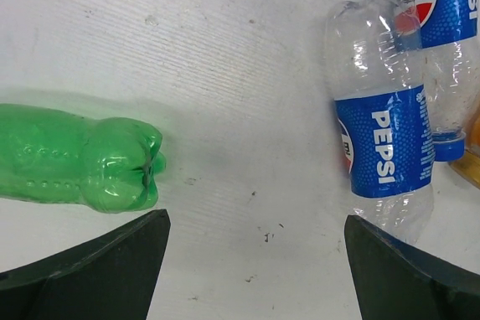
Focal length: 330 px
> Gripper stays still; the blue-labelled bottle at (446, 0) moves. Left or right in the image to align? Answer in JSON.
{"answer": "left"}
> Would the fingertips go beyond being level with the blue-labelled bottle at (446, 0) if the gripper moved 28 centimeters the way it points? Answer in JSON.
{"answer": true}
